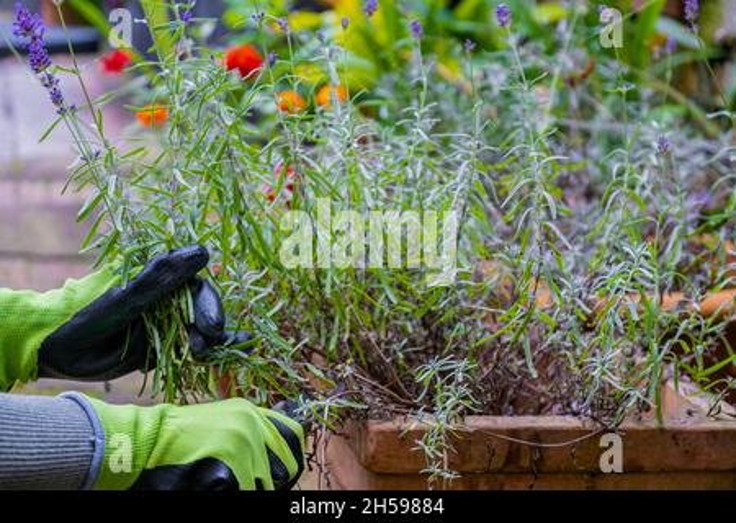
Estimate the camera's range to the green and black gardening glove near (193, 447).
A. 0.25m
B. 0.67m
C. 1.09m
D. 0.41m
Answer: C
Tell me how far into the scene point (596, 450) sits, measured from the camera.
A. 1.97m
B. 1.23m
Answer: B
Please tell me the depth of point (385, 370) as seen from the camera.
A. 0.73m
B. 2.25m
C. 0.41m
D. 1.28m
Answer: D
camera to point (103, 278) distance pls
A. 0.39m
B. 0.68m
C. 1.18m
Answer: C
